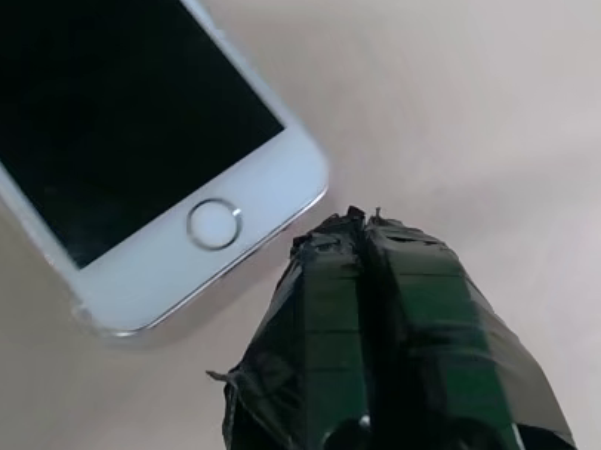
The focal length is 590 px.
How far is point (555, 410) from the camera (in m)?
0.061
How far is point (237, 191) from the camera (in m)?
0.120
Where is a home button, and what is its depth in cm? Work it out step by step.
Position in the image: (216, 224)
Endpoints: (187, 225), (242, 225)
Apparent size = 242 - 187 = 55 px
True size ~ 1.1 cm
Depth = focal length * true size / apparent size = 590 * 1.1 / 55 = 11.8 cm
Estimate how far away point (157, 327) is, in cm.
11.0
